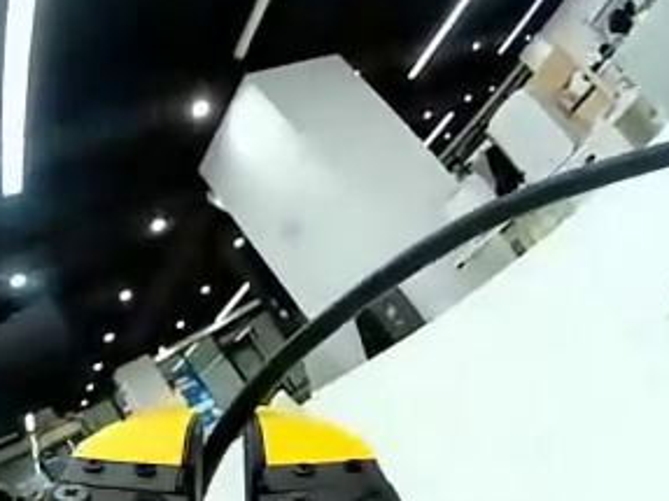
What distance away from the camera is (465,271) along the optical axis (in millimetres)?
3084

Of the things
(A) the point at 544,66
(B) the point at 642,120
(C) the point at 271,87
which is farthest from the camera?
(C) the point at 271,87

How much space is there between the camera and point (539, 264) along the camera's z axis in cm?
83.7

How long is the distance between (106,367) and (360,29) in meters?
4.230

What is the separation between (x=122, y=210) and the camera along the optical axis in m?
3.820

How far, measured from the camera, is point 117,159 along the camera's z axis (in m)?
3.304

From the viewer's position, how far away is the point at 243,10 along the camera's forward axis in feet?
9.733

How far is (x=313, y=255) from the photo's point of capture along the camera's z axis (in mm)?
3250

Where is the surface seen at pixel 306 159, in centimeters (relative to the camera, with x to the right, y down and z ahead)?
(-16.8, -55.7, 300.1)

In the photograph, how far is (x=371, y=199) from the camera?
119.21 inches

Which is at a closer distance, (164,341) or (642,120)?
(642,120)

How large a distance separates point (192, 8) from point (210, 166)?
4.066 ft

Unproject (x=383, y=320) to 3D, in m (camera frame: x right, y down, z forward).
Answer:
(0.277, 0.387, 2.708)

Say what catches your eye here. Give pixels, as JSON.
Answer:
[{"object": "cable", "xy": [516, 196]}]

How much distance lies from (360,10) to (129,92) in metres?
2.132

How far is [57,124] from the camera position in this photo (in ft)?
8.631

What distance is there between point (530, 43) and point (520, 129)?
418.4cm

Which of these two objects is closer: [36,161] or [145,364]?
[36,161]
